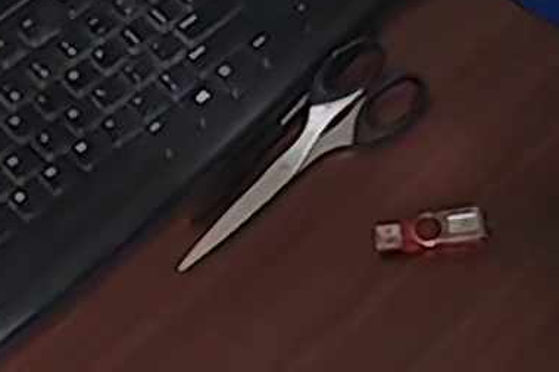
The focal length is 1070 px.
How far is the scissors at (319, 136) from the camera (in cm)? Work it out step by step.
Edge pixels: (176, 267), (428, 106)
True size parallel to the image plane ≈ 15.6 cm
Size in pixels = √((428 - 176)² + (267 - 106)²) = 299 px
Depth = focal length · true size / size in pixels = 1070 · 15.6 / 299 = 55.8 cm
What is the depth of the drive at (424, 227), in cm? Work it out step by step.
Edge pixels: (373, 240), (485, 222)
True size parallel to the image plane ≈ 5.5 cm
Size in pixels = √((485 - 373)² + (240 - 222)²) = 113 px
Depth = focal length · true size / size in pixels = 1070 · 5.5 / 113 = 52.1 cm
